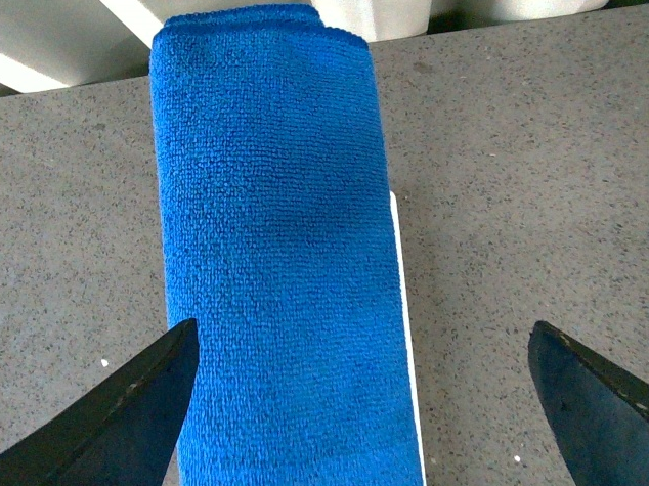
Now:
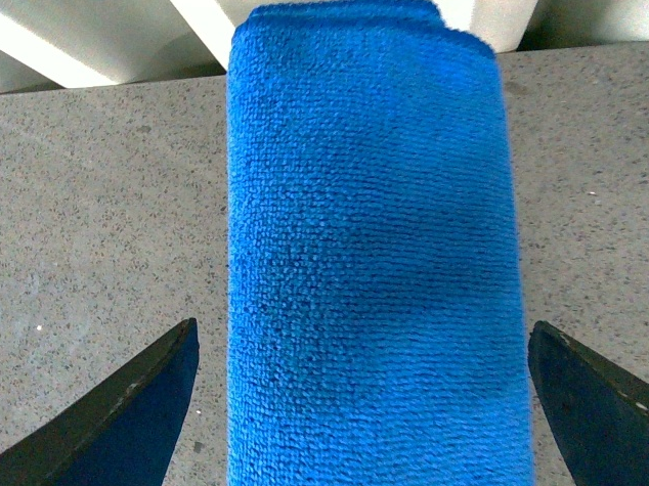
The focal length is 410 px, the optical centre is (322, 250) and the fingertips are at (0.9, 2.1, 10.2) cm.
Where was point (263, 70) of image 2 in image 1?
[175, 69]
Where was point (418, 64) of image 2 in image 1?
[298, 57]
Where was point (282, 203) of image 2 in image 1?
[195, 171]
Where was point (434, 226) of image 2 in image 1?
[315, 181]
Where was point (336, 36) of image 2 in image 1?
[231, 38]
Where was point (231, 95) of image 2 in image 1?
[153, 91]
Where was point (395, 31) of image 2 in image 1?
[278, 31]
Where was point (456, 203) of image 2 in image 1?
[331, 162]
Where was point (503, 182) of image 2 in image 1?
[373, 144]
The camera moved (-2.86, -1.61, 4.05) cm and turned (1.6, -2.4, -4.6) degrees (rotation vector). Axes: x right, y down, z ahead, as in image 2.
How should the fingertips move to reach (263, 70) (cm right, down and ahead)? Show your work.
In image 1: (175, 69)
Lens distortion: small
Without the rotation = (175, 69) rotated by (-1.6, 2.4, 4.6) degrees = (210, 75)
Parallax in x = 210 − 263 = -53 px
Pixels from centre = 210 − 322 = -112 px
Depth = (focal length × move right − pixels from centre × move ahead) / parallax = (410 × (-2.86) − (-112) × 4.05) / (-53) = (-1172.6 − (-453.6)) / (-53) = -719 / (-53) = 13.6 cm
Right of the camera = (x − centre x) × depth / focal length = (263 − 322) × 13.6 / 410 = -2.0 cm
Down from the camera = (y − centre y) × depth / focal length = (70 − 250) × 13.6 / 410 = -6.0 cm
Offset = (right, down, depth) − fingertips = (-2.0, -6.0, 13.6) − (0.9, 2.1, 10.2) = (-2.9, -8.1, 3.4) cm
Between the fingers? no
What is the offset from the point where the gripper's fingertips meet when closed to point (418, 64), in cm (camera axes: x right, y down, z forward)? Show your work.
In image 1: (298, 57)
Lens distortion: small
Without the rotation = (298, 57) rotated by (-1.6, 2.4, 4.6) degrees = (330, 70)
Parallax in x = 330 − 418 = -88 px
Pixels from centre = 330 − 322 = 8 px
Depth = (focal length × move right − pixels from centre × move ahead) / parallax = (410 × (-2.86) − 8 × 4.05) / (-88) = (-1172.6 − 32.4) / (-88) = -1205 / (-88) = 13.7 cm
Right of the camera = (x − centre x) × depth / focal length = (418 − 322) × 13.7 / 410 = 3.2 cm
Down from the camera = (y − centre y) × depth / focal length = (64 − 250) × 13.7 / 410 = -6.2 cm
Offset = (right, down, depth) − fingertips = (3.2, -6.2, 13.7) − (0.9, 2.1, 10.2) = (2.3, -8.3, 3.5) cm
Between the fingers? no
